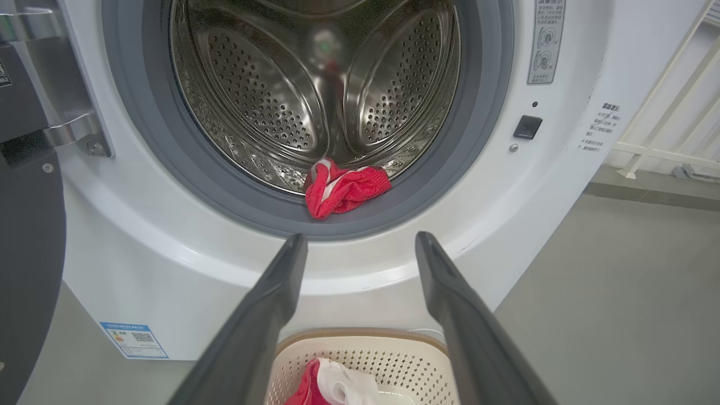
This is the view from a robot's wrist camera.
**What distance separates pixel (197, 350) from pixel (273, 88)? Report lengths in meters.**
Best guess: 0.512m.

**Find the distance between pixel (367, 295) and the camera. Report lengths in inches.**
It's about 15.1in away.

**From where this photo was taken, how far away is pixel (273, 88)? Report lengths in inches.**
I'd say 22.2in.

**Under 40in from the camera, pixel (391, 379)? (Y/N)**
Y.

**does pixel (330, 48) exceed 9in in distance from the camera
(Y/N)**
Y.

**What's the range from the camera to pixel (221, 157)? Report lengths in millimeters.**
Approximately 334mm.

